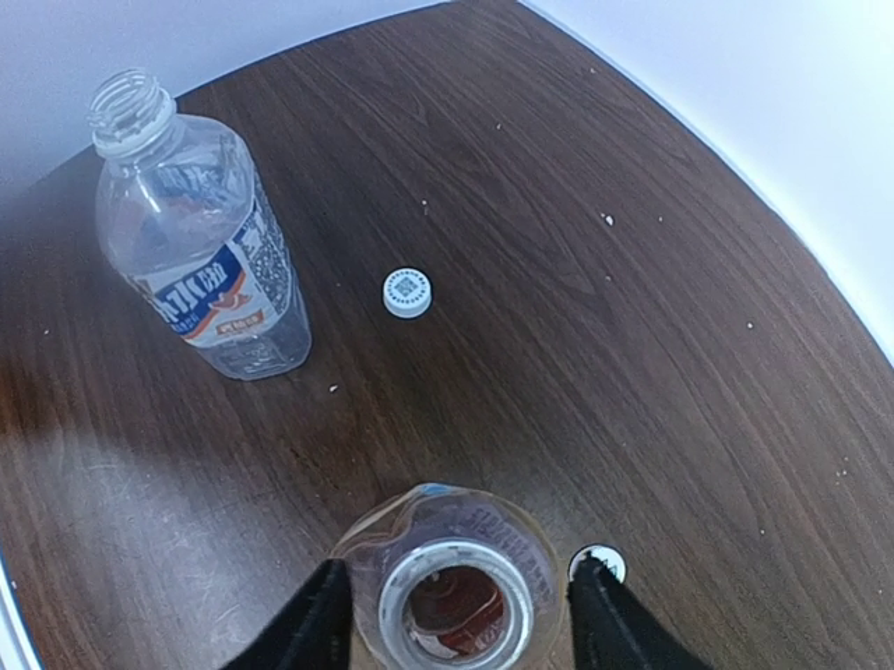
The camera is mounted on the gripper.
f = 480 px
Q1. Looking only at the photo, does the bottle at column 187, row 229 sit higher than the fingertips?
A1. yes

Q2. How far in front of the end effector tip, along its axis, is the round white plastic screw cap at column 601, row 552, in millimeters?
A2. 111

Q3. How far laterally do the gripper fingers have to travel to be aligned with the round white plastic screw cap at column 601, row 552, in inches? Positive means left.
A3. -3.3

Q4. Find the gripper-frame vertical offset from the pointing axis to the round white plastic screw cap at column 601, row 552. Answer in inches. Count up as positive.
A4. -5.0

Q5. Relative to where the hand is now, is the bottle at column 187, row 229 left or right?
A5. left

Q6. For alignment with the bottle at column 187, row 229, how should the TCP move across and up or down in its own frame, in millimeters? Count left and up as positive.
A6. (96, 61)

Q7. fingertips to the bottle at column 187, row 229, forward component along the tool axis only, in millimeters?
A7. 87

